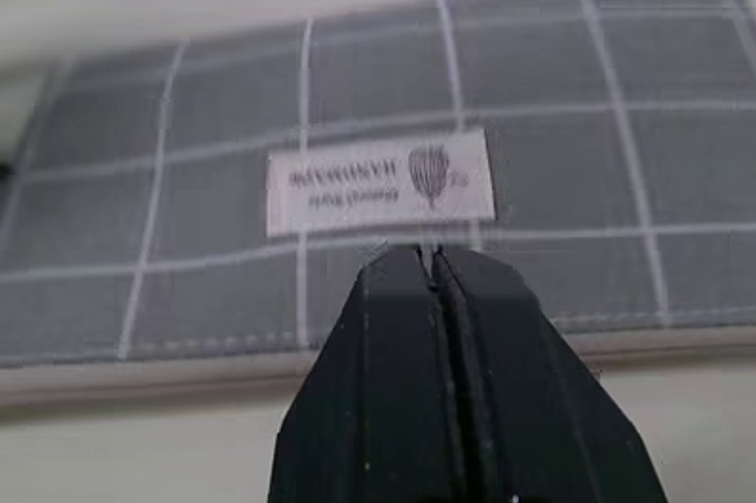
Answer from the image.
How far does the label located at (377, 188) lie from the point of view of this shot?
About 18 cm.
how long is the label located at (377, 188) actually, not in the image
About 5 cm.
